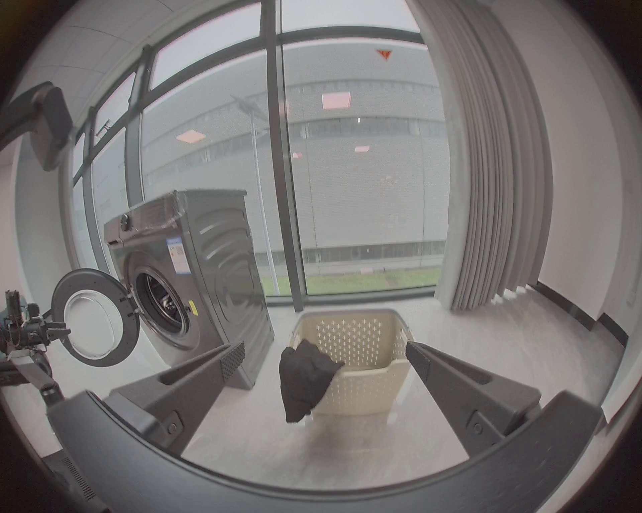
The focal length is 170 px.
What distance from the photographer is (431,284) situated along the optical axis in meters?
1.233

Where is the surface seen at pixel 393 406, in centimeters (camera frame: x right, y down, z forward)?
(28.0, 58.7, 51.0)

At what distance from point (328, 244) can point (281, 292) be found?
1.707ft

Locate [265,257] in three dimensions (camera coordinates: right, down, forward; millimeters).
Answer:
(-402, 8, 1211)

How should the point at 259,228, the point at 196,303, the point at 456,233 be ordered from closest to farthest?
the point at 196,303 < the point at 456,233 < the point at 259,228

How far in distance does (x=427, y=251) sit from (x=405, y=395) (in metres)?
0.944

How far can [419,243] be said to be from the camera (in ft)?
3.682

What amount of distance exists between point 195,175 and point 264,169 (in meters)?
0.589

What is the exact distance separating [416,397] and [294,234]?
105.7 centimetres

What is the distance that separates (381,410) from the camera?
19.23 inches

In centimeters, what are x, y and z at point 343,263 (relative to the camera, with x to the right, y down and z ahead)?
(15.8, 5.5, 121.9)

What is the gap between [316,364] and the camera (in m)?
0.391

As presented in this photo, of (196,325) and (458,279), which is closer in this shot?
(196,325)

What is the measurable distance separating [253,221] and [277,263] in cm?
33.6

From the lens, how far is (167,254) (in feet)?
1.351

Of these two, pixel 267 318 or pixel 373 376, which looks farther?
pixel 267 318

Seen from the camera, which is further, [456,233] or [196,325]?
[456,233]

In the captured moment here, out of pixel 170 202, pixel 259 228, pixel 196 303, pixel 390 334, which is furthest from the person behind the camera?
pixel 259 228

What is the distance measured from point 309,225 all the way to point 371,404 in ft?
3.314

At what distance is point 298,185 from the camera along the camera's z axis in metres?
1.049

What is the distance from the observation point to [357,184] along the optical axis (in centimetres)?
101.6

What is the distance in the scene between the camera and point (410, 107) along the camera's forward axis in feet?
2.625

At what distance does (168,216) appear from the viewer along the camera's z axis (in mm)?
364
